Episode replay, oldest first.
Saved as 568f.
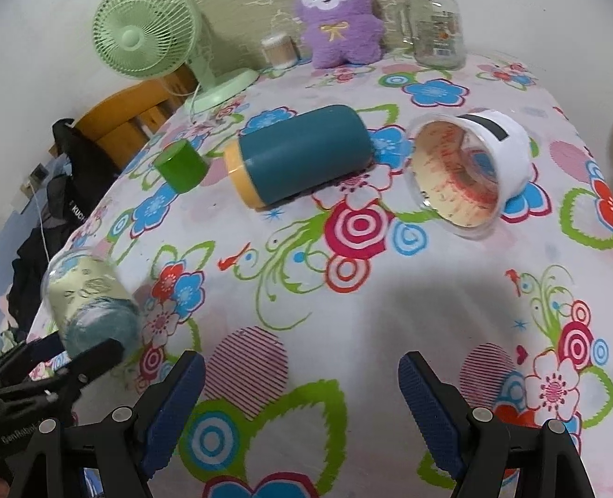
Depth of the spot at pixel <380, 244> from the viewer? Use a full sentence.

The range from the camera to the spot at pixel <380, 244> is 18.7 cm.

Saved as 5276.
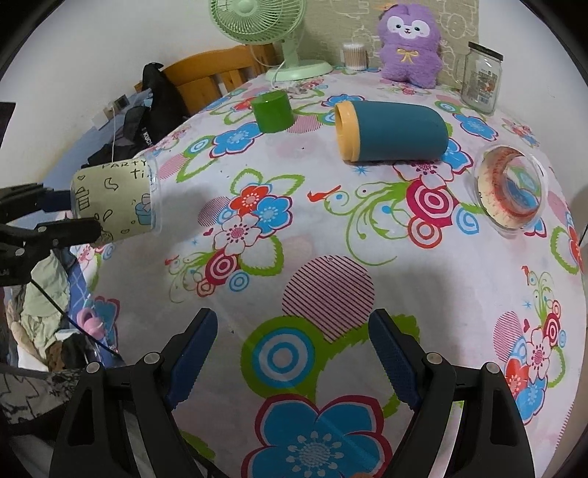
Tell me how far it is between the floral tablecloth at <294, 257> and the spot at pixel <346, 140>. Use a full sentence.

The Euclidean distance from the floral tablecloth at <294, 257> to the spot at pixel <346, 140> measures 11.1 cm.

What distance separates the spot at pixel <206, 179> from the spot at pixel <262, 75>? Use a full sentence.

The vector from the spot at pixel <206, 179> to the spot at pixel <262, 75> has a length of 48.1 cm.

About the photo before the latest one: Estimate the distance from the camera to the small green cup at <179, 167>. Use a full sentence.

The distance from the camera to the small green cup at <179, 167> comes out to 29.0 cm.

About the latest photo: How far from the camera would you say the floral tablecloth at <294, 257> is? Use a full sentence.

The camera sees the floral tablecloth at <294, 257> at a depth of 16.5 cm.

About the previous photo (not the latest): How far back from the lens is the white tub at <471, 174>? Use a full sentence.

In camera coordinates, the white tub at <471, 174> has a depth of 19.4 cm.

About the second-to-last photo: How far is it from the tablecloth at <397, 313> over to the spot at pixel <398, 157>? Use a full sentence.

Between the tablecloth at <397, 313> and the spot at pixel <398, 157>, the distance is 14.4 cm.

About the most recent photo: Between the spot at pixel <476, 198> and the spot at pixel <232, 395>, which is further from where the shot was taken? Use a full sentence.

Given the spot at pixel <232, 395> and the spot at pixel <476, 198>, the farther one from the lens is the spot at pixel <476, 198>.

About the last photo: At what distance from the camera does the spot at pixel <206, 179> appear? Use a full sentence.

The estimated depth of the spot at pixel <206, 179> from the camera is 24.3 cm.

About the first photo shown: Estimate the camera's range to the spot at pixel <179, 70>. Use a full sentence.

As far as I can tell, the spot at pixel <179, 70> is 56.3 cm from the camera.

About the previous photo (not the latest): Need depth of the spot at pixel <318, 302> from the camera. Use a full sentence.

The range from the camera to the spot at pixel <318, 302> is 17.6 cm.

